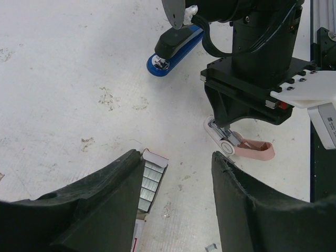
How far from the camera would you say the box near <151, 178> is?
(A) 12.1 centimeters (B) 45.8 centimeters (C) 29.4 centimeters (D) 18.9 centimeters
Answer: (C) 29.4 centimeters
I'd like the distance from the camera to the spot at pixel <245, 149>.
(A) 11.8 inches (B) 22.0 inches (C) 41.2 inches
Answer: (A) 11.8 inches
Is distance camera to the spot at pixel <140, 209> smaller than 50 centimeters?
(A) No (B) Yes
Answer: (B) Yes
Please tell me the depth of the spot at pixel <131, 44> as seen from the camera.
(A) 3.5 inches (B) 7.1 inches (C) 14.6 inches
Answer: (C) 14.6 inches
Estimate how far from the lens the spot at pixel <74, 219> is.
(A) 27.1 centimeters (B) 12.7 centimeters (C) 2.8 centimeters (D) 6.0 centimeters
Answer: (D) 6.0 centimeters
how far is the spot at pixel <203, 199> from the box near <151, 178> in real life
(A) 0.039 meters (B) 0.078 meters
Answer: (B) 0.078 meters
